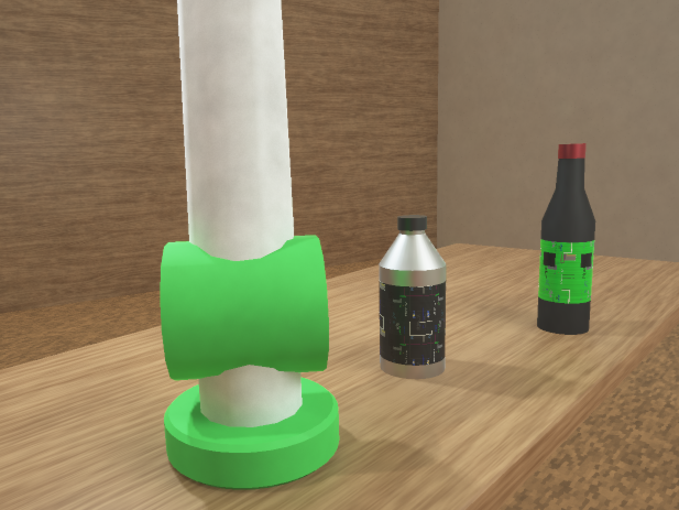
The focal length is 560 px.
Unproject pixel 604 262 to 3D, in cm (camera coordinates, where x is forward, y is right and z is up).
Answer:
(116.0, 51.3, -1.6)

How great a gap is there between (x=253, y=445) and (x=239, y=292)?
10.8cm

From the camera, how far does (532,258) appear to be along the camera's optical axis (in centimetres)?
122.2

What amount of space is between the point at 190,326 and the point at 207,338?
0.01m

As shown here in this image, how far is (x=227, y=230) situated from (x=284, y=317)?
2.96 inches

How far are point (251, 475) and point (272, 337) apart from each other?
0.319 ft

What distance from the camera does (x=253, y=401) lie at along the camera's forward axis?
411 millimetres

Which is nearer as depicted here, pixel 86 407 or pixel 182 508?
pixel 182 508

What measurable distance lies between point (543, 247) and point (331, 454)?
1.411 ft

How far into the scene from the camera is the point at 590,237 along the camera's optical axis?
0.71m

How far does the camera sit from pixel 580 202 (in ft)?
2.33

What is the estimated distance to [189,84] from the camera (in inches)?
16.47

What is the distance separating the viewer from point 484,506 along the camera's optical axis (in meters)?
0.41

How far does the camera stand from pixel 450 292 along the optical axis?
0.95 meters

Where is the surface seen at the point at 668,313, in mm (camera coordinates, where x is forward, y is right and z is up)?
(814, 443, -80)

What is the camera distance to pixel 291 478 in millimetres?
400

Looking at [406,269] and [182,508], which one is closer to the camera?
[182,508]

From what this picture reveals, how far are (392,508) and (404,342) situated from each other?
0.741ft

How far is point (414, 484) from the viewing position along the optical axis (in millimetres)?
406

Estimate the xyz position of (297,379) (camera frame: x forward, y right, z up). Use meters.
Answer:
(0.441, -0.033, -0.098)
